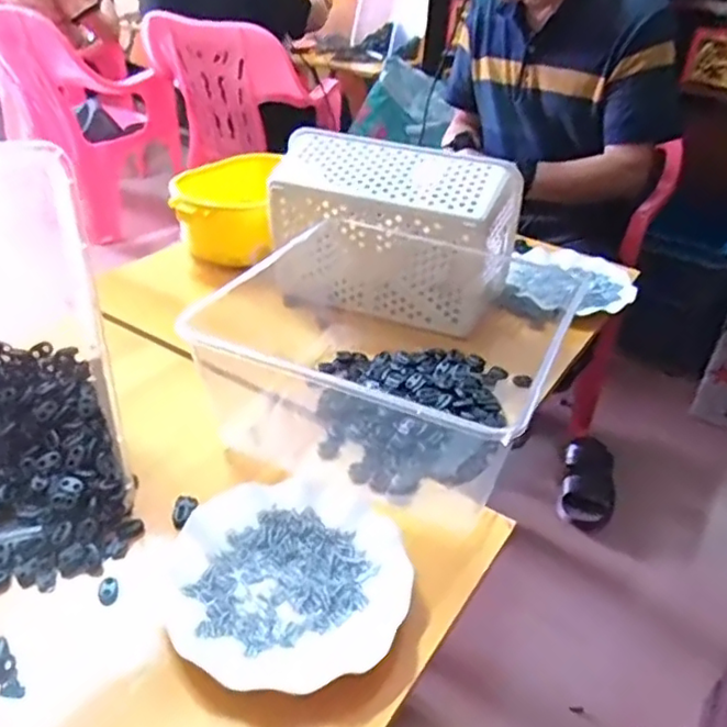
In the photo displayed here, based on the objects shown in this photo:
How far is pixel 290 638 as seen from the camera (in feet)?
1.576

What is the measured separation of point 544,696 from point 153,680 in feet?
2.475

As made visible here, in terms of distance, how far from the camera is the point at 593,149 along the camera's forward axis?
4.092ft

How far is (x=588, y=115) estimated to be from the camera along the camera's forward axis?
1.258 m

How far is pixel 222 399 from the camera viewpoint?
729 millimetres

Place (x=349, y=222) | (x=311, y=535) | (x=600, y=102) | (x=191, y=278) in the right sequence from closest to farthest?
(x=311, y=535), (x=349, y=222), (x=191, y=278), (x=600, y=102)

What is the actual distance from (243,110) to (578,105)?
1.015 m

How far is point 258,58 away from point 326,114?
0.311 meters

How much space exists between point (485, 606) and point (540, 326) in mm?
518

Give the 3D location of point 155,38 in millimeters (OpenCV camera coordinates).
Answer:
(-584, -911, 1874)

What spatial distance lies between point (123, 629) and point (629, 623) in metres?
0.917

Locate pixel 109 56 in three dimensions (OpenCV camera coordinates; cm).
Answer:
(-94.7, -114.3, 248.7)

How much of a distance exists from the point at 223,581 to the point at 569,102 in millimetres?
1113

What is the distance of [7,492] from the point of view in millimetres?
555

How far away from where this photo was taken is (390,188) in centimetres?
77.6

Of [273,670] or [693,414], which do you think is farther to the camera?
[693,414]

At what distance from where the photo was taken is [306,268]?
849mm

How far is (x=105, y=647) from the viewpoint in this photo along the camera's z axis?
472 millimetres

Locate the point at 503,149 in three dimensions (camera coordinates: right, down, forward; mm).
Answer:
(292, -445, 1390)

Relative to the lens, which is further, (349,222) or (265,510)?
(349,222)

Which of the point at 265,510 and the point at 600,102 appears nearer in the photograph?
the point at 265,510

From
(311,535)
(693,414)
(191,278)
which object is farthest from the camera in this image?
(693,414)

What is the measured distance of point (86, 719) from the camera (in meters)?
0.431
